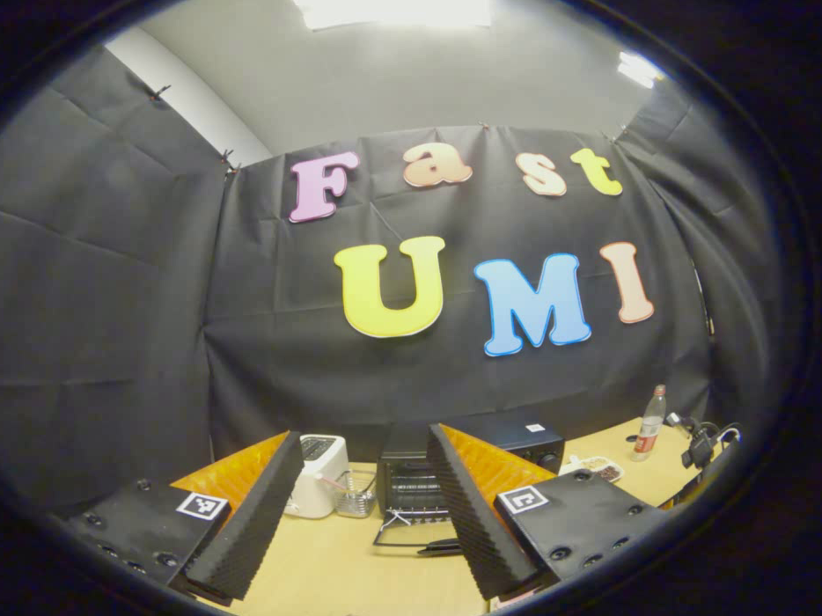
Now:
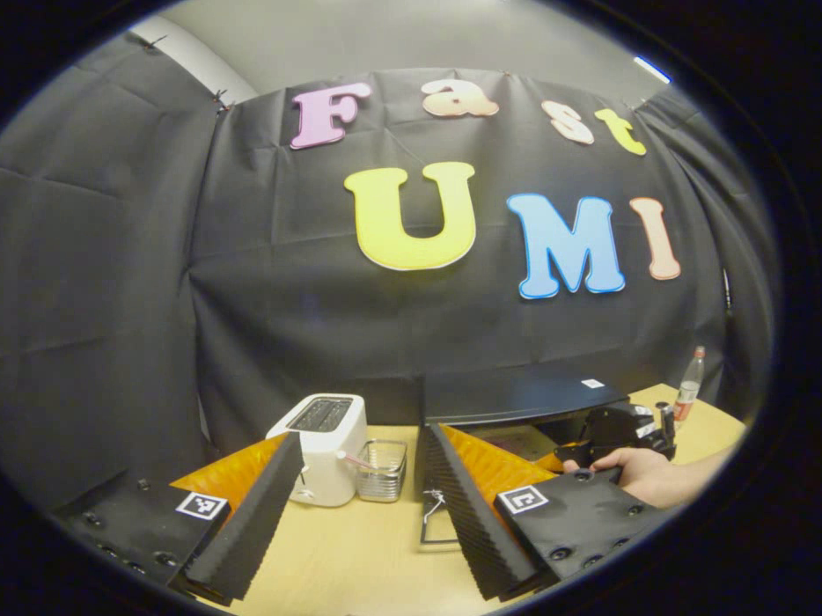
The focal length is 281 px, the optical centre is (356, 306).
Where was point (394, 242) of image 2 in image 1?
[374, 313]
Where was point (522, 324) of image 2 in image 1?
[487, 378]
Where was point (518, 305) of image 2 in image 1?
[484, 362]
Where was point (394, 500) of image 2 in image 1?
[365, 516]
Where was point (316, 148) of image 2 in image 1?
[311, 222]
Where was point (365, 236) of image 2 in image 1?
[350, 308]
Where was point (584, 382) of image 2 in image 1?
[528, 427]
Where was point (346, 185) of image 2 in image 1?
[335, 261]
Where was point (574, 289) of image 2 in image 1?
[537, 344]
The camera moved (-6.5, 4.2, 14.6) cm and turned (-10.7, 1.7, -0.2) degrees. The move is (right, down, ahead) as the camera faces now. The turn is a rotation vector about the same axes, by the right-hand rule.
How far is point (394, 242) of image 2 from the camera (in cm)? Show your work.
Same point in image 1: (374, 313)
Lens distortion: too large to triangulate
Estimated depth ≈ 68.1 cm
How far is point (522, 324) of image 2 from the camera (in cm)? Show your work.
Same point in image 1: (487, 378)
Lens distortion: too large to triangulate
Estimated depth ≈ 61.5 cm
